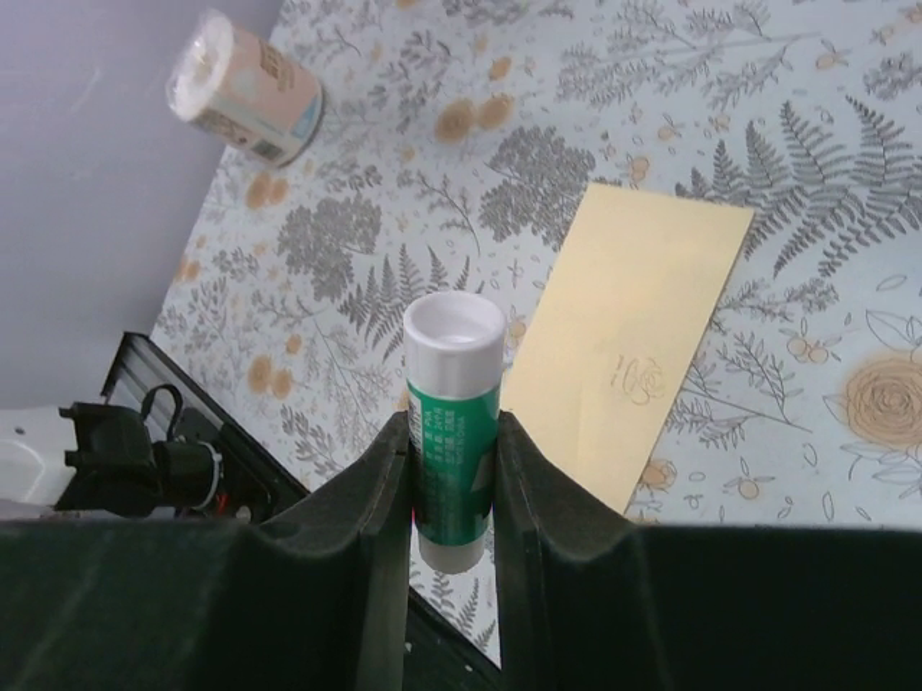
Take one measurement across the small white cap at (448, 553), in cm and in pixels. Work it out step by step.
True size ≈ 1.5 cm
Endpoints: (421, 554), (483, 553)
Size in pixels = √((483 - 421)² + (554 - 553)²) = 62 px
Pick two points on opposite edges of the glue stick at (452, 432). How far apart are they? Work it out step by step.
True size ≈ 1.8 cm
Endpoints: (411, 432), (496, 432)
Size in pixels = 496 - 411 = 85 px
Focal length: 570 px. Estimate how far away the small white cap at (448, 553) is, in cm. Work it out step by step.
Distance from the camera = focal length × true size / size in pixels = 570 × 1.5 / 62 = 13.8 cm
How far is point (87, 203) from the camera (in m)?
0.670
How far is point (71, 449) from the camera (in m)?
0.438
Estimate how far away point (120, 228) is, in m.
0.705
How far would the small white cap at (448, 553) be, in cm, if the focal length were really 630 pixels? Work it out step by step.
Distance from the camera = focal length × true size / size in pixels = 630 × 1.5 / 62 = 15.2 cm
